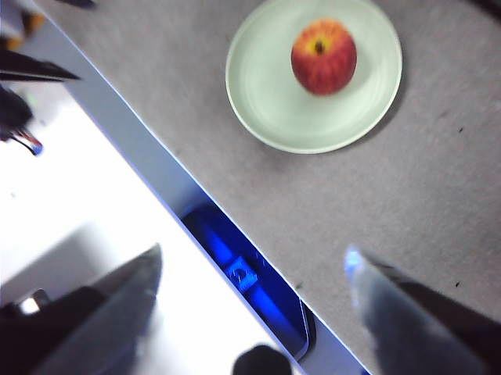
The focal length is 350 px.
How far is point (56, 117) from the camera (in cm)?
48.3
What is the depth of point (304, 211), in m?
0.405
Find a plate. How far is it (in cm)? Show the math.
Position in the image: (293, 120)
Endpoints: (225, 76), (400, 76)
Span in the image = 400 - 225 = 175 px
Physical span ≈ 20.1 cm
Depth = focal length · physical span / span in the image = 350 · 20.1 / 175 = 40.2 cm
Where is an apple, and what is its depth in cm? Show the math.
Position in the image: (324, 50)
Endpoints: (303, 29), (345, 85)
Span in the image = √((345 - 303)² + (85 - 29)²) = 70 px
Physical span ≈ 7.3 cm
Depth = focal length · physical span / span in the image = 350 · 7.3 / 70 = 36.5 cm
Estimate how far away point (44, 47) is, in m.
1.425
